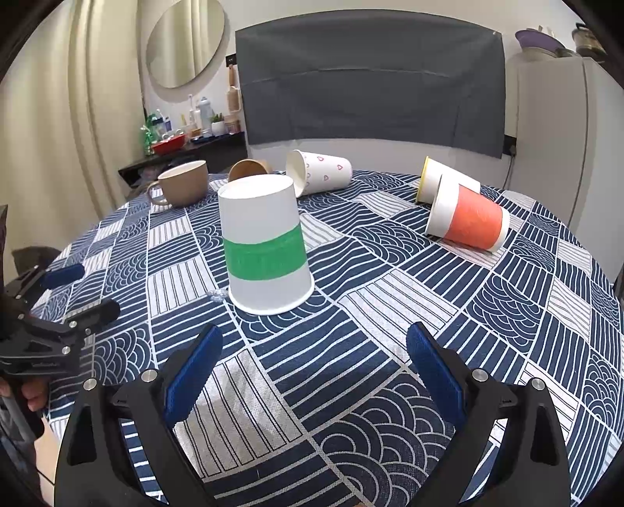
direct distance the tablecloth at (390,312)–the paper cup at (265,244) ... 0.106 m
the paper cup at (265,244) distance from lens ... 0.153 m
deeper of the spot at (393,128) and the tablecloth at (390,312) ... The spot at (393,128)
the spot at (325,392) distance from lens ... 0.128 m
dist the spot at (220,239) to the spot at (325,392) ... 0.225 m
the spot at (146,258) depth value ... 0.263 m
